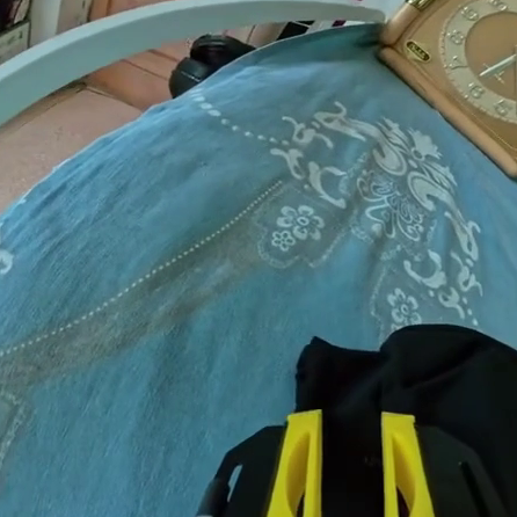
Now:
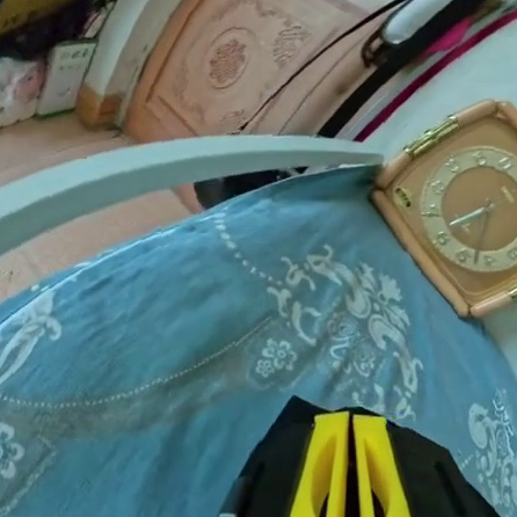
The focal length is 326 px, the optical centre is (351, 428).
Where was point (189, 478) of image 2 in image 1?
[200, 397]
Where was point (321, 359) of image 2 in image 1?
[356, 223]
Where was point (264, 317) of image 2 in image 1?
[273, 181]
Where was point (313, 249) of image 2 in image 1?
[321, 107]
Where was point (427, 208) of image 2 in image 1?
[448, 59]
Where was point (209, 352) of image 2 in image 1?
[204, 232]
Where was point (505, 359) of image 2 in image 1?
out of view
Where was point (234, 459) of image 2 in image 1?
[259, 361]
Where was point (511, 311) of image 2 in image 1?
out of view
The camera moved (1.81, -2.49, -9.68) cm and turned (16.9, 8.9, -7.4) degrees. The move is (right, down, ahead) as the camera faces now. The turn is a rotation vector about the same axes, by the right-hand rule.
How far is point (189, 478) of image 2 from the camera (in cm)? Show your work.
In image 1: (200, 397)
Lens distortion: too large to triangulate
Depth ≈ 29.8 cm
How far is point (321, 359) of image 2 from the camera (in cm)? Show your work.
In image 1: (356, 223)
Lens distortion: too large to triangulate
Depth ≈ 47.3 cm
